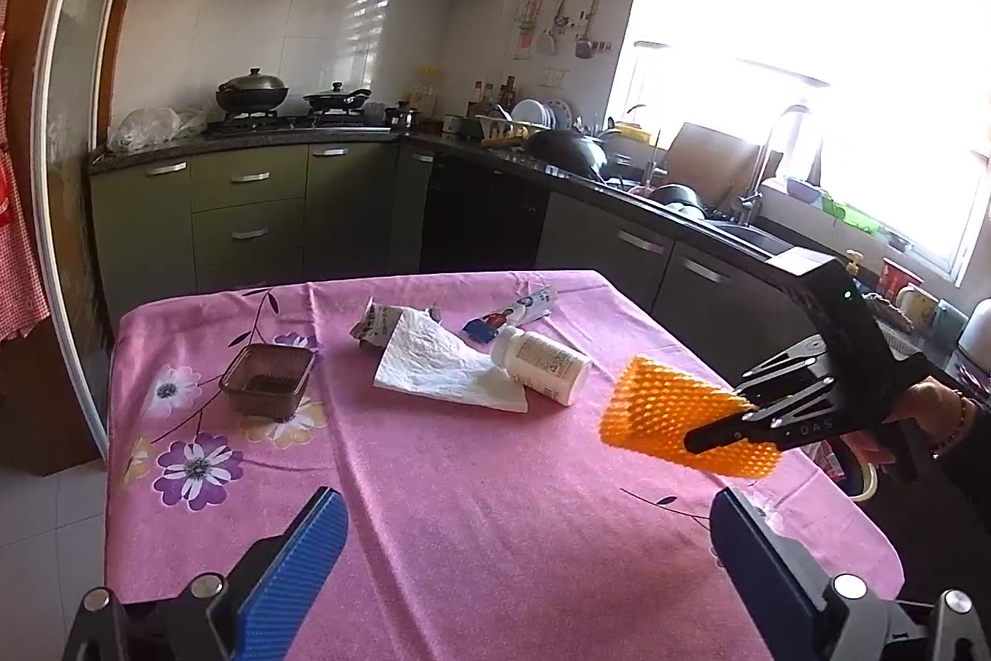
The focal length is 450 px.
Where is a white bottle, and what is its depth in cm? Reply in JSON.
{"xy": [553, 369], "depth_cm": 37.5}
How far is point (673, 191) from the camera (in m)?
1.143
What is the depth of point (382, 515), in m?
0.258
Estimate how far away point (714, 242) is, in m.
0.863
